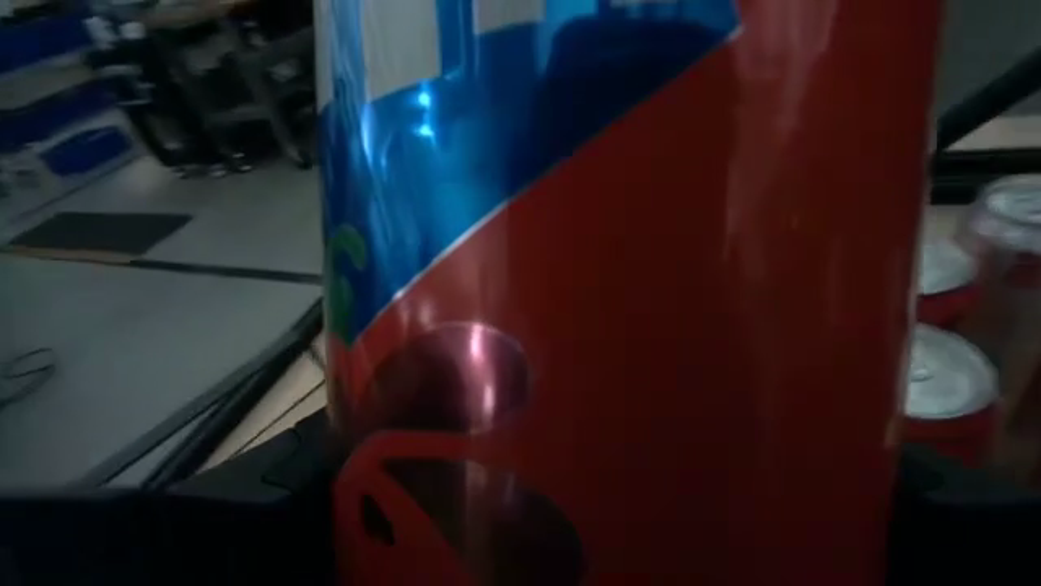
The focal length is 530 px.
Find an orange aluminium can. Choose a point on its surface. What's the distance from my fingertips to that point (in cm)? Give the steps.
Where the fingertips would meet: pixel (572, 390), depth ≈ 11.0 cm
Orange aluminium can: pixel (623, 170), depth ≈ 5.0 cm
Ahead = object depth - fingertip depth = 5.0 - 11.0 = -6.0 cm
Right of the fingertips ≈ -0.1 cm
Down from the fingertips ≈ -3.1 cm
Straight-line distance = sqrt(ahead^2 + right^2 + down^2) = sqrt((-6.0)^2 + (-0.1)^2 + (-3.1)^2) = 6.8 cm
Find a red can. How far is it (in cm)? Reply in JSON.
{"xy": [952, 376], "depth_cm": 21.4}
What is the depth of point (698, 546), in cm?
5.3
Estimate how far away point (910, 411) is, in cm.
21.1
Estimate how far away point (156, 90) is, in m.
3.245
